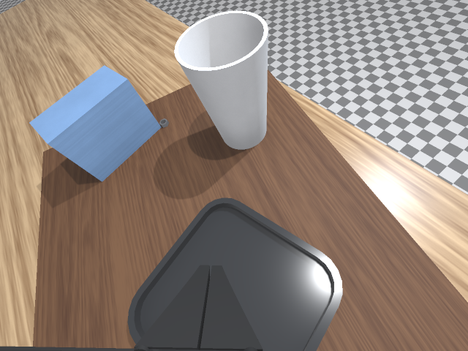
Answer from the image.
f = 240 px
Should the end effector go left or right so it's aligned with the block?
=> Left
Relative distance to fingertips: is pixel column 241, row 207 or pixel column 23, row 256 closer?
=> Pixel column 241, row 207
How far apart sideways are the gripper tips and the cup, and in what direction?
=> Right by 0.5 inches
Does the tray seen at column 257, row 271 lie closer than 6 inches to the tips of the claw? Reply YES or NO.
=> YES
